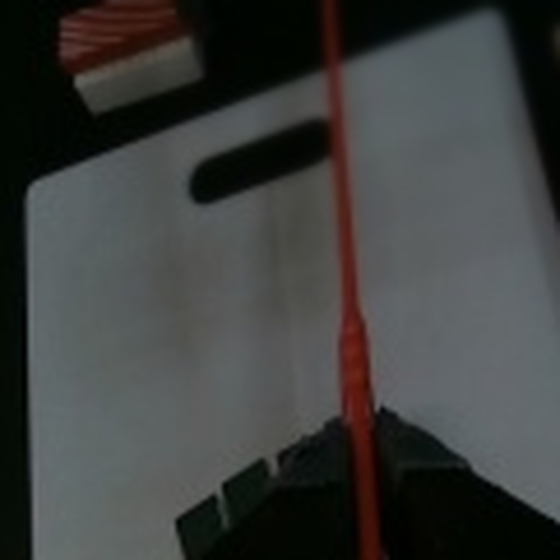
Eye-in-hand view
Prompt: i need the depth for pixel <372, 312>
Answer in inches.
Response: 14.2

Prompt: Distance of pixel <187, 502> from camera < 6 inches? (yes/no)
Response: No

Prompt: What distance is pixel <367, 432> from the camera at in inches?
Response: 5.2

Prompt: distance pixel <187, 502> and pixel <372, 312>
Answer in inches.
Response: 4.5

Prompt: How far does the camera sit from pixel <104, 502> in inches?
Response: 14.2

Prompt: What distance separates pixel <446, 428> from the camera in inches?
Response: 12.9

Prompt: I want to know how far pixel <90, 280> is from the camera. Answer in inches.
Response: 16.3

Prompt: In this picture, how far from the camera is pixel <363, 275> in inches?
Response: 14.5

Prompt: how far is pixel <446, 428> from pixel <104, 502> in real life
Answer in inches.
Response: 6.7

